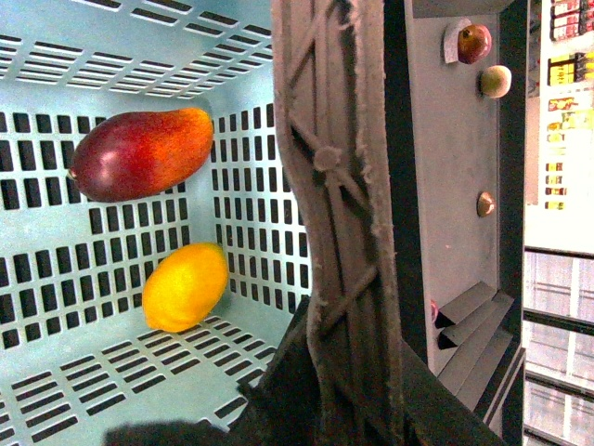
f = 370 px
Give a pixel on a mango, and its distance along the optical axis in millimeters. x=140, y=153, 270 mm
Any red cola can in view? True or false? false
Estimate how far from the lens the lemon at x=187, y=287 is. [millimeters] 320 mm
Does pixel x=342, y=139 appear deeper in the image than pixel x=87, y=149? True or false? false
